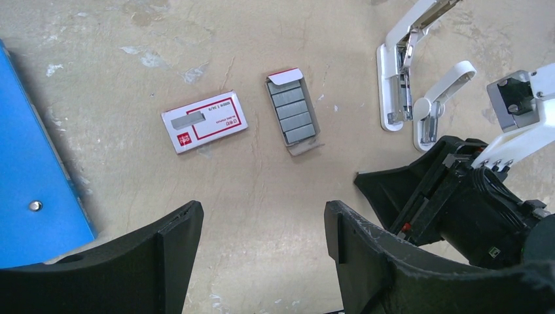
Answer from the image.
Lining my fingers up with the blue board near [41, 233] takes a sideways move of 7 inches to the left.
